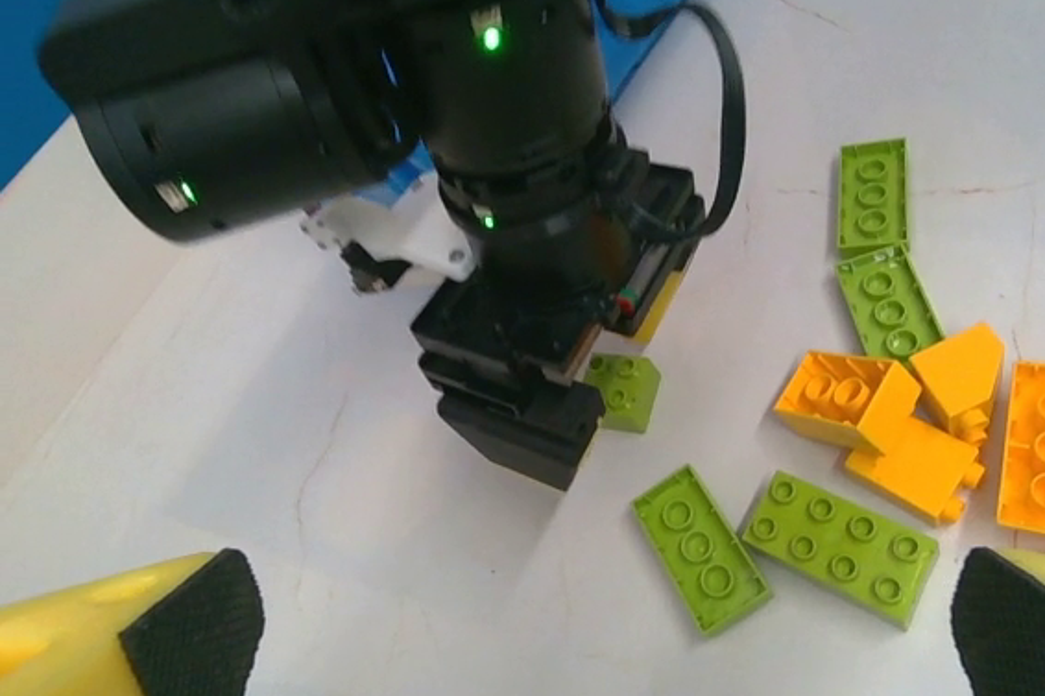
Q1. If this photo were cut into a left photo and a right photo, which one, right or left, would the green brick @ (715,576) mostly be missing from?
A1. left

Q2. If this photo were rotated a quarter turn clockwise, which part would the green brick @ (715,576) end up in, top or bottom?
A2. bottom

